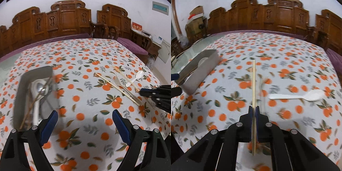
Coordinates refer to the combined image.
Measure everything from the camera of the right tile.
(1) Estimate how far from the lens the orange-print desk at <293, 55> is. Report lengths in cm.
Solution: Roughly 31.5 cm.
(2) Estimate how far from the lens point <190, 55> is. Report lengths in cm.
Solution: Roughly 48.9 cm.
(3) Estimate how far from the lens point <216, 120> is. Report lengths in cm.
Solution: Roughly 16.0 cm.
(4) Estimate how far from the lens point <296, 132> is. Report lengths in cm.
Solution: Roughly 6.3 cm.
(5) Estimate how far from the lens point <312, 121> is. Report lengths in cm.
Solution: Roughly 14.3 cm.
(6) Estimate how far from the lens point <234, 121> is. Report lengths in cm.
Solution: Roughly 16.0 cm.
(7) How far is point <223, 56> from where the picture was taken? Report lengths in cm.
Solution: 34.3 cm.
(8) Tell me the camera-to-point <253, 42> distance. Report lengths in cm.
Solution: The camera is 41.4 cm from point <253, 42>.
